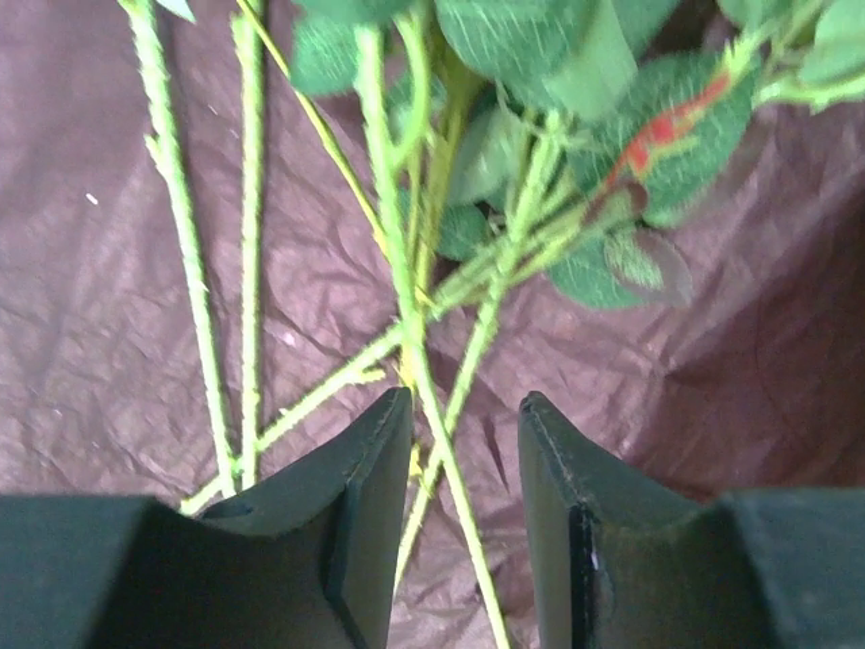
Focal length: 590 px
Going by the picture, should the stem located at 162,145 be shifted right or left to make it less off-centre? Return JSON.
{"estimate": "right"}
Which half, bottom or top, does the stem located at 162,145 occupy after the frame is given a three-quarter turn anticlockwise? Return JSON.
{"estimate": "top"}
